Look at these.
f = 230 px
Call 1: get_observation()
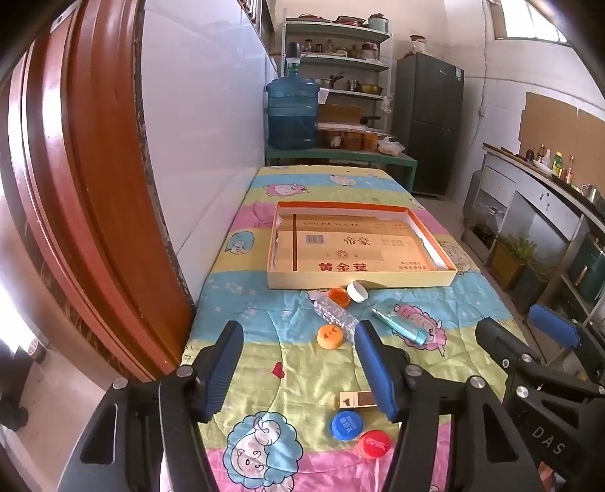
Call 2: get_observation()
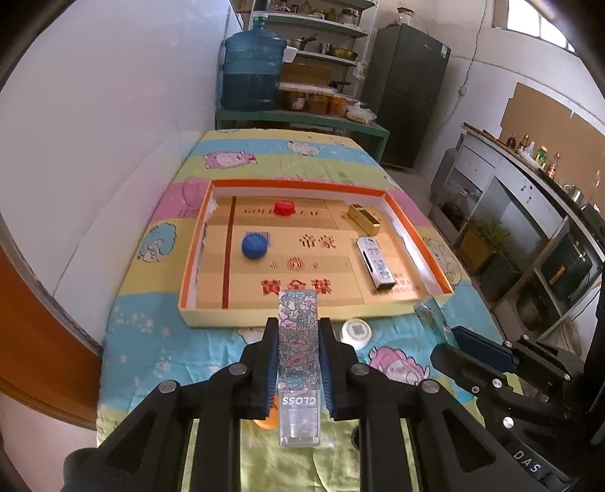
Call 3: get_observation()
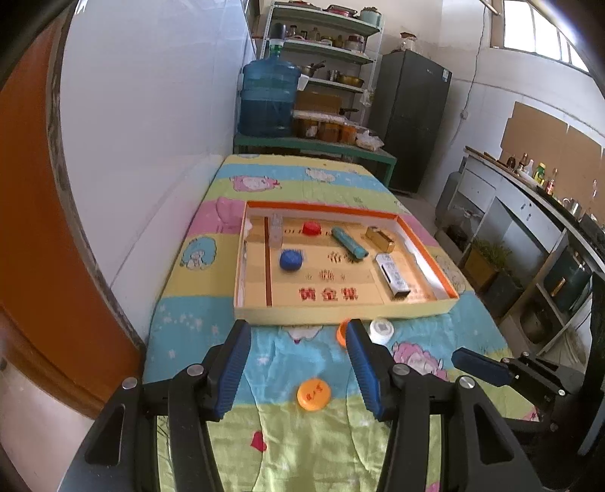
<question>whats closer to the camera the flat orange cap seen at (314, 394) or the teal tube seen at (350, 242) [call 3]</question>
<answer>the flat orange cap</answer>
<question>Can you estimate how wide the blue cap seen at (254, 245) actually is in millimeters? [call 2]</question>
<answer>30mm</answer>
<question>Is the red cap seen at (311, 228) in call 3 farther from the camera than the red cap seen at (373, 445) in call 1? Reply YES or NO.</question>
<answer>YES</answer>
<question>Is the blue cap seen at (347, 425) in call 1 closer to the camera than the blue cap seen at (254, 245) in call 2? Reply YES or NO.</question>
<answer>YES</answer>
